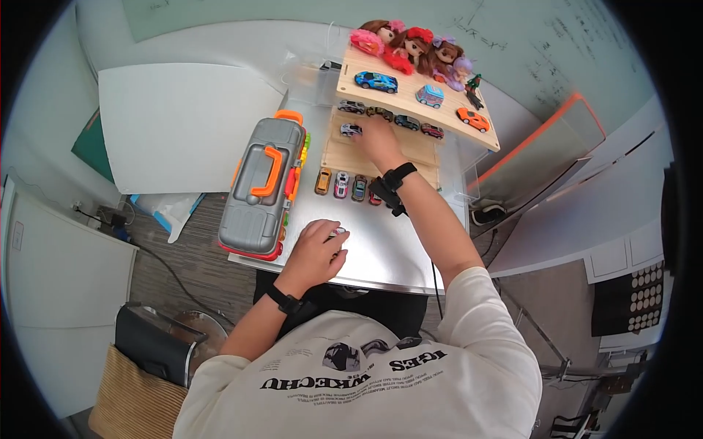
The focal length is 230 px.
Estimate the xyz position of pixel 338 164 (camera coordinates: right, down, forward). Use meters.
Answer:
(0.003, -0.136, 0.546)

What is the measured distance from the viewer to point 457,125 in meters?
0.331

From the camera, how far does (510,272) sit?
127.9cm

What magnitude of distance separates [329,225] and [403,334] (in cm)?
37.1

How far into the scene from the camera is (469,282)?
285 millimetres

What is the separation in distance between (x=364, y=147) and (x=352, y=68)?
15.5cm

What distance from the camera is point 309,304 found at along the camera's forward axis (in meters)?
0.433

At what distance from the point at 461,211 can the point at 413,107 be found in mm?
376

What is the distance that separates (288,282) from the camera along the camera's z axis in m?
0.401

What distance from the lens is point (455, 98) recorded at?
13.99 inches

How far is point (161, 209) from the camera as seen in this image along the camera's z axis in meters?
1.045

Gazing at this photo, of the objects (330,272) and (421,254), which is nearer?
(330,272)

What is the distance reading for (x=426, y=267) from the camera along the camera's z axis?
509 mm

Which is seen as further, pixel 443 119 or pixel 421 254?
pixel 421 254

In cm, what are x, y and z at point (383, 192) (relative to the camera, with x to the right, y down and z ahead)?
(9.2, -5.3, 43.8)

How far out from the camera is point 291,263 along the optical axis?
1.379ft

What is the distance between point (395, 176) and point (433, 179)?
0.248 metres

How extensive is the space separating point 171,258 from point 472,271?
139.5 centimetres

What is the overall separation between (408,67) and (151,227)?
1457 millimetres

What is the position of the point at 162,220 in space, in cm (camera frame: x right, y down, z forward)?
(-103.0, 0.4, 103.7)

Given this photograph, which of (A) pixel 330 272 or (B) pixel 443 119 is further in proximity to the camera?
(A) pixel 330 272
